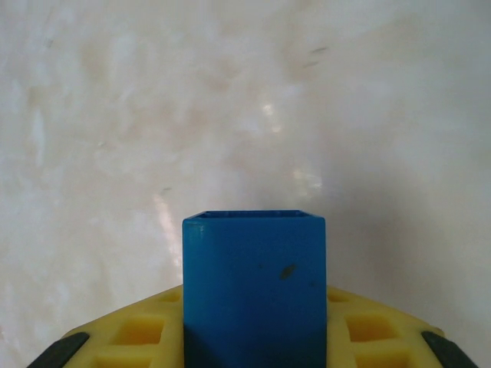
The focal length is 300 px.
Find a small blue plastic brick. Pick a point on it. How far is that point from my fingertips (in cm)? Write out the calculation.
Where the fingertips would meet: at (247, 301), depth ≈ 9.3 cm
Small blue plastic brick: at (255, 264), depth ≈ 6.7 cm
Ahead = object depth - fingertip depth = 6.7 - 9.3 = -2.6 cm
Right of the fingertips ≈ 0.1 cm
Down from the fingertips ≈ -1.8 cm
Straight-line distance = √(ahead² + right² + down²) = √((-2.6)² + 0.1² + (-1.8)²) = 3.2 cm
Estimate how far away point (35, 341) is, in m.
0.14
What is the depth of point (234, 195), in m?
0.12
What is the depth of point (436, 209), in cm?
10.7
